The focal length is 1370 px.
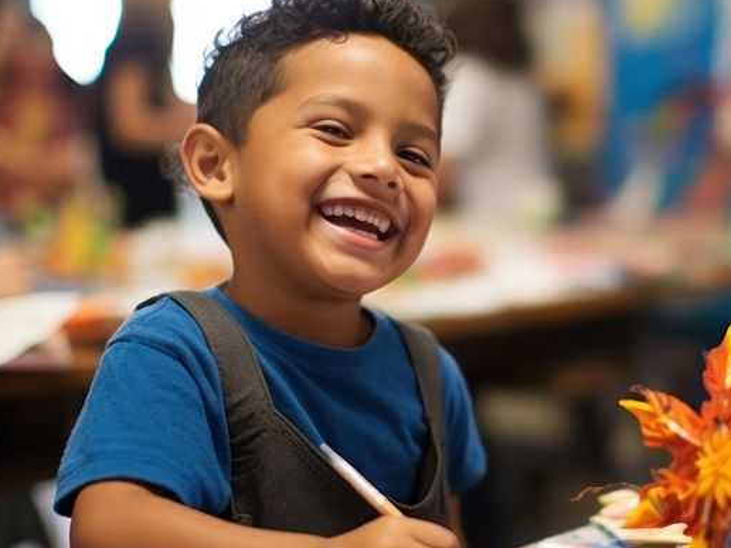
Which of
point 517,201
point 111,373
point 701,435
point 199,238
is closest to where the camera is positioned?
point 701,435

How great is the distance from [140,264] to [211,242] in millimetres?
437

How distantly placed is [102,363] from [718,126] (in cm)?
530

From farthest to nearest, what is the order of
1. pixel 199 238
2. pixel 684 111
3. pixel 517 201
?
pixel 684 111 > pixel 517 201 > pixel 199 238

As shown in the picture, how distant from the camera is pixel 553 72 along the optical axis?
23.6 ft

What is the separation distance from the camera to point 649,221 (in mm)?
6144

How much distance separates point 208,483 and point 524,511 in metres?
3.44

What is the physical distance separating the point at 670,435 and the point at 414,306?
2.13 m

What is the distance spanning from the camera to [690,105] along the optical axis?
6334 mm

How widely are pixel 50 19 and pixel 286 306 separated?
514 cm

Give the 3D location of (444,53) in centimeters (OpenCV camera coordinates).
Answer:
(9, -24, 149)

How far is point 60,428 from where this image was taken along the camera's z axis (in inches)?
97.8

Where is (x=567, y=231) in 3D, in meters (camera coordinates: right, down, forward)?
(0.72, -0.15, 4.88)

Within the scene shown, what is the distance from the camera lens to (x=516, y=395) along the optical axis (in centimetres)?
411

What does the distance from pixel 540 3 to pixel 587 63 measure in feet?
1.49

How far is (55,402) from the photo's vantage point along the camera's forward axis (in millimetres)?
2482

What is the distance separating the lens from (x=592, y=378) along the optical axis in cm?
397

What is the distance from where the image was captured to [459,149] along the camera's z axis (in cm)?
494

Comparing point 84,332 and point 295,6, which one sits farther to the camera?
point 84,332

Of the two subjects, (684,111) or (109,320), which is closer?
(109,320)

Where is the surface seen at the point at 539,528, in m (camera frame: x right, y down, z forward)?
(0.55, 0.82, 4.33)

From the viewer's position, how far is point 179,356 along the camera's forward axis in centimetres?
128

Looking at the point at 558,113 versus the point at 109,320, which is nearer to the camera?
the point at 109,320
